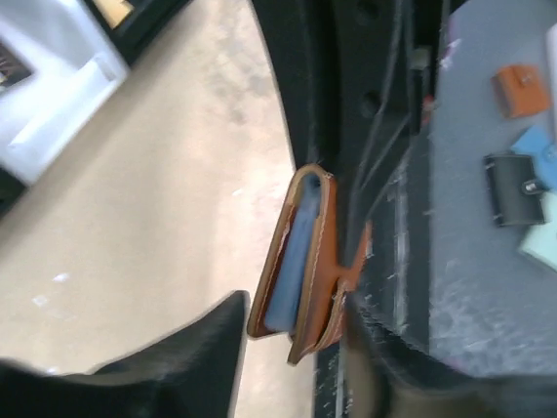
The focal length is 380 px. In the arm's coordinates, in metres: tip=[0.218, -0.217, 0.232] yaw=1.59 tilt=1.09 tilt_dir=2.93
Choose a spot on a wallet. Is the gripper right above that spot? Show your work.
Wallet: at (304, 283)
Going straight down, the gripper lands at: (296, 301)
Error right in the image ≈ 0.002 m
Error up in the image ≈ 0.007 m
Image right, in the arm's axes = (cos(yaw), sin(yaw)) = (cos(1.59), sin(1.59)) = (-0.019, 1.000)
Image up, in the arm's axes = (-sin(yaw), cos(yaw)) = (-1.000, -0.019)
Move = error right * image right + error up * image up = 0.002 * (-0.019, 1.000) + 0.007 * (-1.000, -0.019) = (-0.007, 0.002) m
Goal = tip + move = (0.218, -0.217) + (-0.007, 0.002) = (0.211, -0.215) m
Distance to move = sqrt((-0.007)^2 + 0.002^2) = 0.007 m
Lined up (within 0.02 m)? 0.007 < 0.02, so yes
